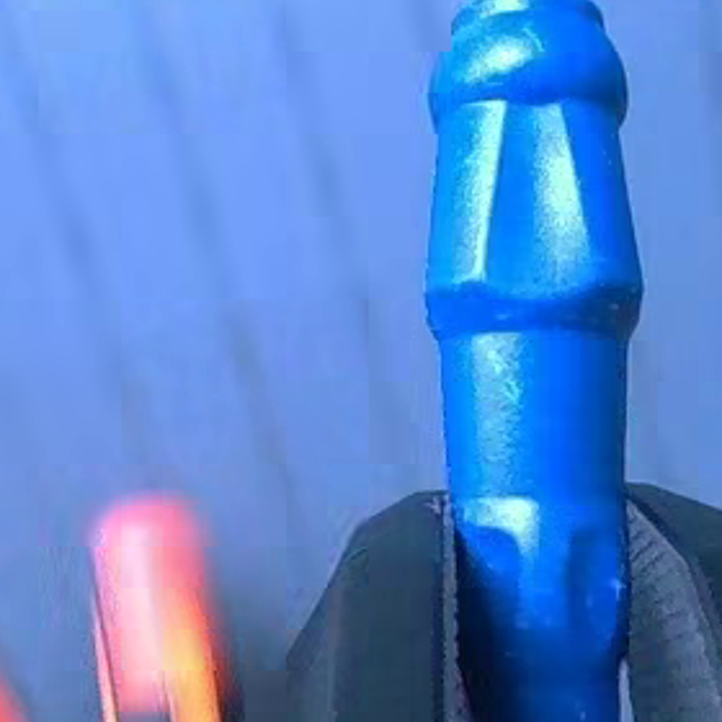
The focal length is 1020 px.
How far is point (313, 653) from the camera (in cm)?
7.4
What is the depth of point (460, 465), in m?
0.095
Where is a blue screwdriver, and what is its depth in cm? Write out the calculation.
Location: (529, 452)
Edges: (447, 466), (622, 466)
Size in the image = 622 - 447 = 175 px
Physical size ≈ 1.6 cm
Depth = focal length · physical size / size in the image = 1020 · 1.6 / 175 = 9.3 cm
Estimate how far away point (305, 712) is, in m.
0.068
